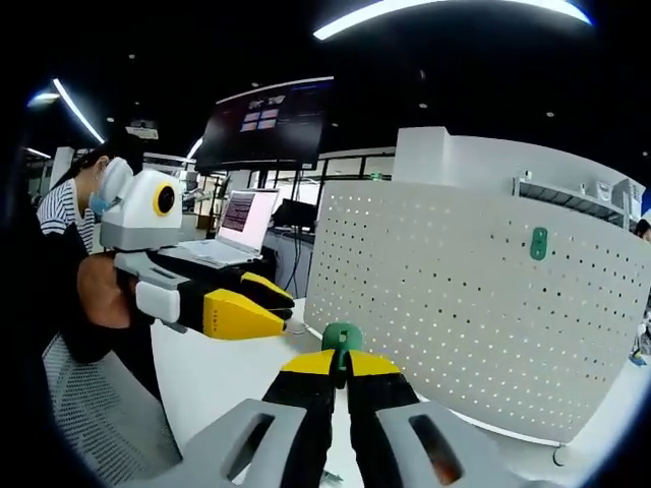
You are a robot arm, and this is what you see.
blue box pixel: No blue box in this image.
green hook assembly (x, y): (343, 340)
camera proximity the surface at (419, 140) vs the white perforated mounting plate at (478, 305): The white perforated mounting plate at (478, 305).
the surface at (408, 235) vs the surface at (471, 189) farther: The surface at (408, 235).
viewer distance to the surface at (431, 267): 12 inches.
